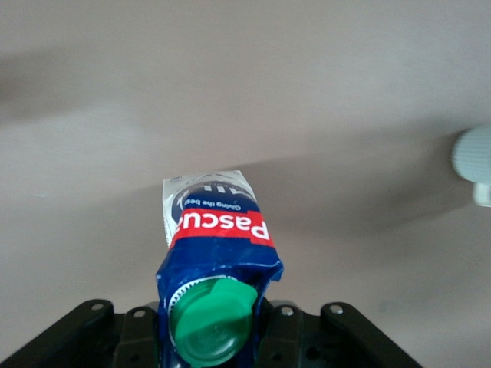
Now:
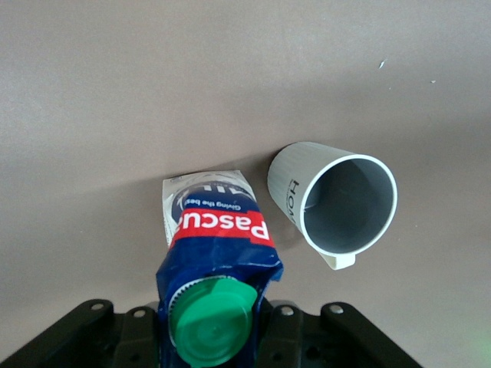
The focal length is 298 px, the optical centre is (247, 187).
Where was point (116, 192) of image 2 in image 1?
[350, 151]
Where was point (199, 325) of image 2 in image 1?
on the gripper
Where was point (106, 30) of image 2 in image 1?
[358, 42]
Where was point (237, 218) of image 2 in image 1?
moved
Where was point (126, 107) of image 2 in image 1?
[363, 92]
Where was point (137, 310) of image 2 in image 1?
on the gripper
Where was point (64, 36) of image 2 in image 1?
[333, 47]
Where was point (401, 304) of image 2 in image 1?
out of view
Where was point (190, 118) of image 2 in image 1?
[404, 99]
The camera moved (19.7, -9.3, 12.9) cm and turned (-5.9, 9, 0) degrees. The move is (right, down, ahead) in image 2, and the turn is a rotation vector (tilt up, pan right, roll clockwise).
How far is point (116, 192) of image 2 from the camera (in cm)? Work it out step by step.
In image 1: (350, 151)
Lens distortion: small
Without the rotation = (350, 151) rotated by (5.9, -9, 0) degrees = (301, 121)
Disparity in x = 301 - 116 = 185 px
Pixels from centre = 301 - 247 = 54 px
Depth = (focal length * move right - pixels from centre * move ahead) / disparity = (298 * 19.7 - 54 * 12.9) / 185 = (5870.6 - 696.6) / 185 = 5174 / 185 = 28.0 cm
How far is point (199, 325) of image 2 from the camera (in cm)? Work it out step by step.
In image 1: it moves with the camera, so can't triangulate
Depth ≈ 10.4 cm
